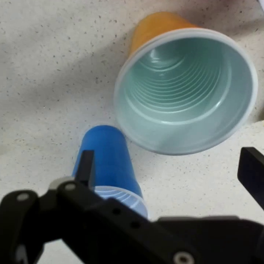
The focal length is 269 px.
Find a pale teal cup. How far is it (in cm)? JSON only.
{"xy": [180, 92], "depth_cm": 23.9}
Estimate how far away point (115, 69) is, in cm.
28.8
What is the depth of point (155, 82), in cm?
25.7
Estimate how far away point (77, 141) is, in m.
0.35
